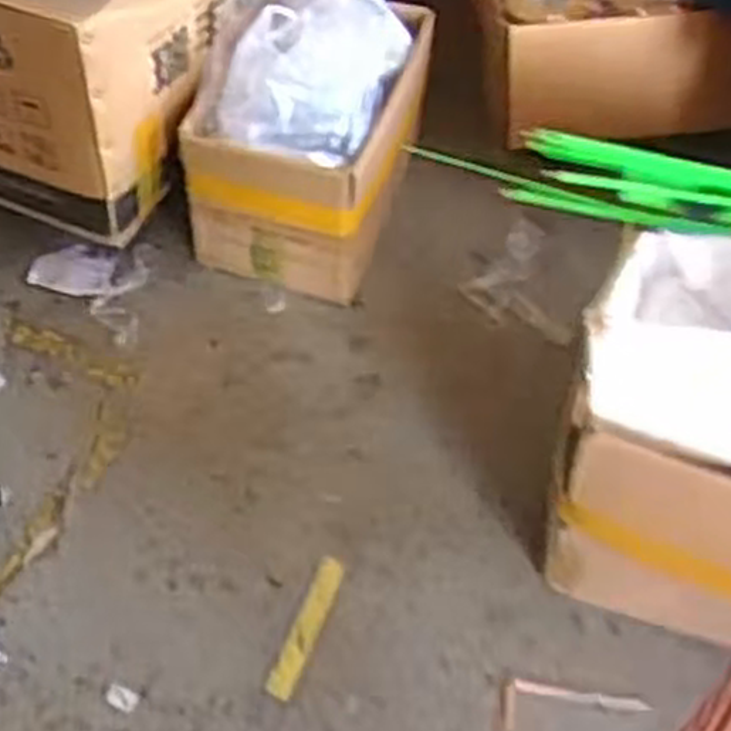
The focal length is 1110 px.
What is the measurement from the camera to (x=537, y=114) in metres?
1.91

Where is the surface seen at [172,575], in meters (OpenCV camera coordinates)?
(-0.251, 0.268, 1.461)

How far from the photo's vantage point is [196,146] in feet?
5.10

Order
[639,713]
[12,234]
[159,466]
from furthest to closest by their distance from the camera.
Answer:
[12,234] → [159,466] → [639,713]

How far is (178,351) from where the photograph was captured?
1666 millimetres

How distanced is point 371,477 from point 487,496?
0.16 meters

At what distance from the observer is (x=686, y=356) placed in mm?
1164

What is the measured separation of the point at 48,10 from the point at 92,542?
70.2cm

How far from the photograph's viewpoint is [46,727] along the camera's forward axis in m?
1.34

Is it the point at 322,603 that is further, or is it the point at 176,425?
the point at 176,425

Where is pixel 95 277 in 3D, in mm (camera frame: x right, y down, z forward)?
(-433, -140, 1750)

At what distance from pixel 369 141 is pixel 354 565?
57.8 centimetres

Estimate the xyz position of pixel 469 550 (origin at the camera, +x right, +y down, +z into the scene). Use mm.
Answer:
(130, 234, 1503)

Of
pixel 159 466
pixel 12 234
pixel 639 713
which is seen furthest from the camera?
pixel 12 234

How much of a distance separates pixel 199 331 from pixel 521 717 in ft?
2.28

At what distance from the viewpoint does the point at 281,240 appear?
5.440ft

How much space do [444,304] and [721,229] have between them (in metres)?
0.50

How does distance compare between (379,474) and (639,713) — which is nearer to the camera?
(639,713)

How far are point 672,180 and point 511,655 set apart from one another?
0.60 m

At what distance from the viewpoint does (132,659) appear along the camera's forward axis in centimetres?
139.4

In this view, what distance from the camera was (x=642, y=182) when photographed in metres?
1.36

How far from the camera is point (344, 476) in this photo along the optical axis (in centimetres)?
155.7
